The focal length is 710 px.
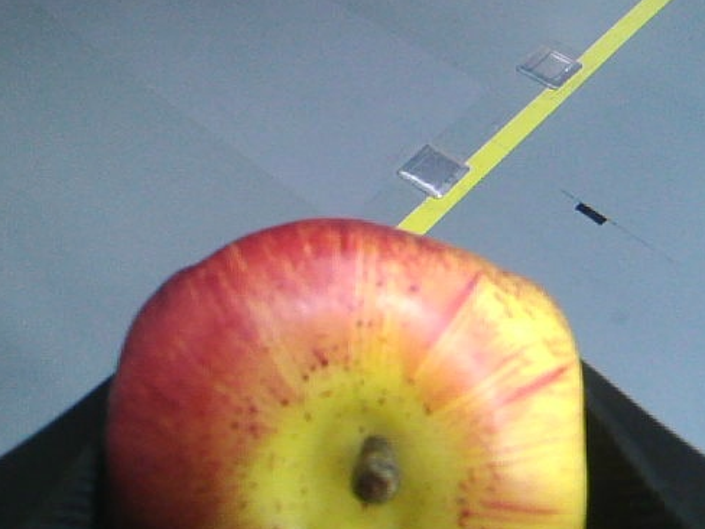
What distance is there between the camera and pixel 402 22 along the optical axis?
186.7 centimetres

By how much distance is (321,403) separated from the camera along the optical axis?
94mm

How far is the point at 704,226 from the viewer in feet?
4.773

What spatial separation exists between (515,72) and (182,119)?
0.818 m

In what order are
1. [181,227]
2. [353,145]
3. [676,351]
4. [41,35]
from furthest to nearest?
1. [41,35]
2. [353,145]
3. [181,227]
4. [676,351]

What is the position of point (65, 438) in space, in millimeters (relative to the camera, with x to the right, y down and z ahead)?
(-37, 22, 95)

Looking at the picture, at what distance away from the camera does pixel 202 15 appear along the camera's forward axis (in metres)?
1.916

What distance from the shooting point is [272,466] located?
0.304 feet

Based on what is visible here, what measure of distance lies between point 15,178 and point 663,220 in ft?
4.616

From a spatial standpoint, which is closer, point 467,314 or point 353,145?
point 467,314

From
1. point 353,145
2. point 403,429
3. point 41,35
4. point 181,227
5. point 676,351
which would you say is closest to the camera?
point 403,429

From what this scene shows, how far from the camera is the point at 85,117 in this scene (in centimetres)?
170.8

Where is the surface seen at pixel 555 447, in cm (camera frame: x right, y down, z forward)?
(2.7, 2.4, 9.6)

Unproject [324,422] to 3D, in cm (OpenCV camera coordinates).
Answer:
(-0.4, 2.1, 9.4)

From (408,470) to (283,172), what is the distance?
151.7 cm

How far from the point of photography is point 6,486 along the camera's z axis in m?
0.082

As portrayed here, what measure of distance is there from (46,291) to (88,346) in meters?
0.166

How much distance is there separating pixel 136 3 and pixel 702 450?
1.739 meters

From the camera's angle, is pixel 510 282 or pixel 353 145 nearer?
pixel 510 282

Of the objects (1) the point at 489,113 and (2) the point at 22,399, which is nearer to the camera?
(2) the point at 22,399

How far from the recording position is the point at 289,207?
1530 millimetres

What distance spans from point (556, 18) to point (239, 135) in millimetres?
898

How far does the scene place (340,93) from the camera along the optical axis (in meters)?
1.724
